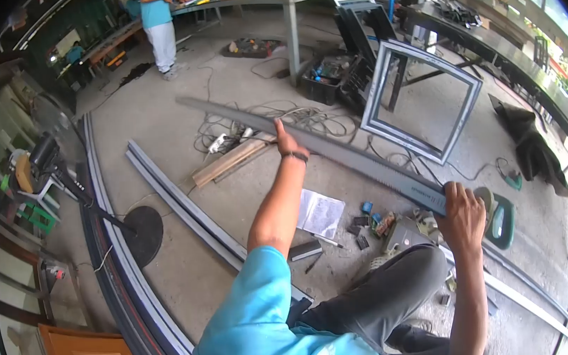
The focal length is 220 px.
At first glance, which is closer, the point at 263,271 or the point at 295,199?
the point at 263,271

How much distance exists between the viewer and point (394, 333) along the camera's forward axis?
547mm

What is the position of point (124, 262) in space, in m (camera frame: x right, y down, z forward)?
(-0.851, 0.426, 0.847)

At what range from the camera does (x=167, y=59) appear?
5.964 feet

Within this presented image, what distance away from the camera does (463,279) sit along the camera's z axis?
0.24 metres

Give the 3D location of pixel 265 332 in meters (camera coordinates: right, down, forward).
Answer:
(-0.021, 0.161, 0.183)

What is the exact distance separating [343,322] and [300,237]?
521 millimetres

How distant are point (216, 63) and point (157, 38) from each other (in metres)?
0.73

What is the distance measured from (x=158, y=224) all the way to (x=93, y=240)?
0.55 m

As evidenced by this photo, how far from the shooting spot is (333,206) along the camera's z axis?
100.2 centimetres

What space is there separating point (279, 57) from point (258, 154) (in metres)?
1.29

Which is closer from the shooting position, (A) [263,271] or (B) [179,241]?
(A) [263,271]

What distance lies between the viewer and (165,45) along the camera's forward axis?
1.62m

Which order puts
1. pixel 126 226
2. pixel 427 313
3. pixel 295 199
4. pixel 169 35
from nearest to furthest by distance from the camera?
pixel 295 199
pixel 427 313
pixel 126 226
pixel 169 35

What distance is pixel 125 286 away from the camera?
77.5cm

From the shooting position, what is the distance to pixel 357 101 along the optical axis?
49.52 inches

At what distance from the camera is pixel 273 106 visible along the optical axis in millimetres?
1434

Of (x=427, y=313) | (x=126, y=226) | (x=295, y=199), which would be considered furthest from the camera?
(x=126, y=226)

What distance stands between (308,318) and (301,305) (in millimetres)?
89

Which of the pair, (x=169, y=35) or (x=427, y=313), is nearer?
(x=427, y=313)

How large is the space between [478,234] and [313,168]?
3.025 feet

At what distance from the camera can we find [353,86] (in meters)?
1.33

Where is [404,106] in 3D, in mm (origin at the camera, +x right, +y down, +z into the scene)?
(879, -544, 1354)
